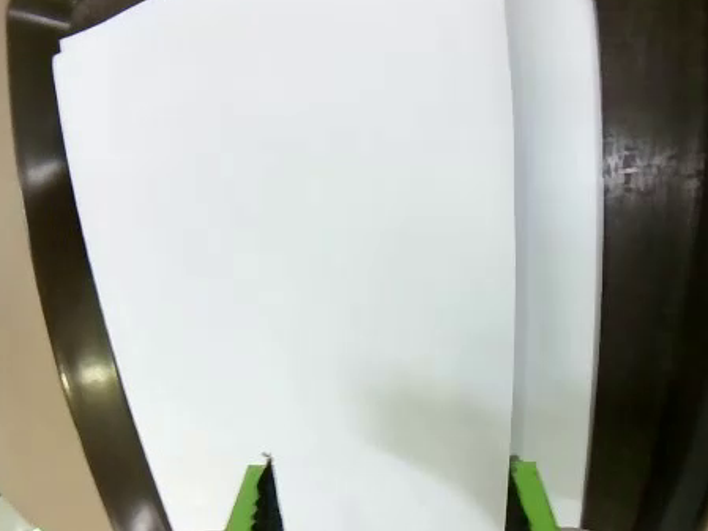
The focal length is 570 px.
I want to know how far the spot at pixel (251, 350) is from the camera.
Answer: The depth is 8.3 in.
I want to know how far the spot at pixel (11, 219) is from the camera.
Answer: The depth is 12.6 in.
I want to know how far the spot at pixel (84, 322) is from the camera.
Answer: The depth is 10.4 in.
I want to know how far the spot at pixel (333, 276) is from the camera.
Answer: The depth is 7.0 in.
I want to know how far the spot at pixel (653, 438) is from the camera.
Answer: The depth is 5.1 in.
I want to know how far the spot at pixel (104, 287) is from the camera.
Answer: The depth is 10.1 in.
